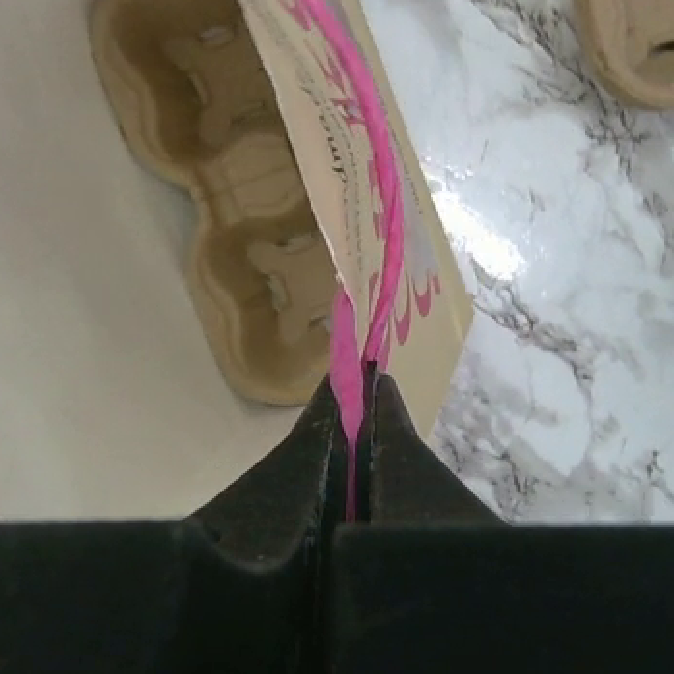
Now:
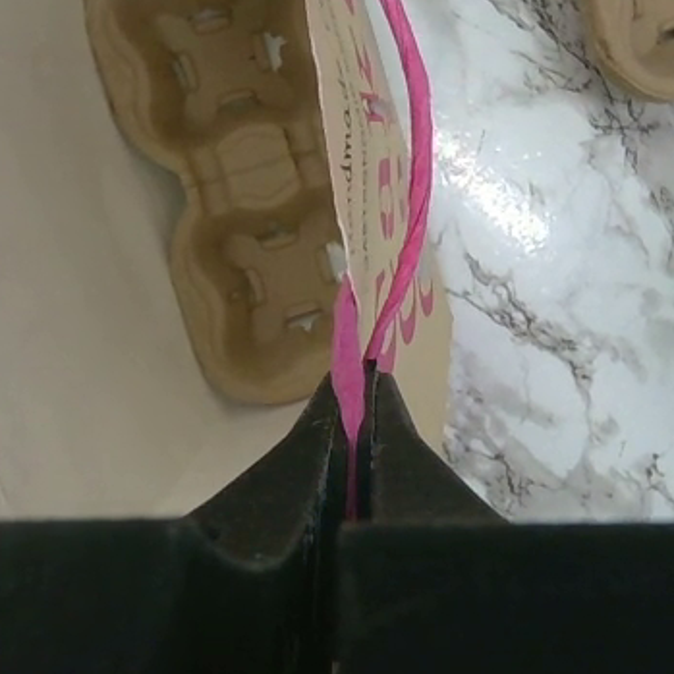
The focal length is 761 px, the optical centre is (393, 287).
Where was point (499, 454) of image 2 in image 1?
[505, 454]
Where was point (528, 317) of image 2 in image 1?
[530, 319]
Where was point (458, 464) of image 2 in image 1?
[466, 464]
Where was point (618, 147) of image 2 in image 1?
[613, 156]
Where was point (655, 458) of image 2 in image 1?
[655, 455]
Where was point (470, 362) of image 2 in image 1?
[476, 364]
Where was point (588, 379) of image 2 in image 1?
[589, 379]
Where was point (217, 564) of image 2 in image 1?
on the gripper
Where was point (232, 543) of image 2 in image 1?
on the gripper
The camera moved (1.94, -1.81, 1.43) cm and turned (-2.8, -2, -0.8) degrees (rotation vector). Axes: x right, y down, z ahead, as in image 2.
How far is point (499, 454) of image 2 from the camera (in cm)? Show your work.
In image 1: (505, 454)
Lens distortion: small
With the camera's turn undone = (505, 454) rotated by (2.8, 2, 0.8) degrees = (529, 418)
Shift in y = 418 - 454 = -36 px
Pixels from centre = 418 - 287 = 131 px
Depth = (focal length * move down - pixels from centre * move ahead) / shift = (761 * (-1.81) - 131 * 1.43) / (-36) = (-1377.41 - 187.33) / (-36) = -1564.74 / (-36) = 43.5 cm
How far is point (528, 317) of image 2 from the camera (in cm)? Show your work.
In image 1: (530, 319)
Lens distortion: small
With the camera's turn undone = (530, 319) rotated by (2.8, 2, 0.8) degrees = (557, 284)
Shift in y = 284 - 317 = -33 px
Pixels from centre = 284 - 287 = -3 px
Depth = (focal length * move down - pixels from centre * move ahead) / shift = (761 * (-1.81) - (-3) * 1.43) / (-33) = (-1377.41 - (-4.29)) / (-33) = -1373.12 / (-33) = 41.6 cm
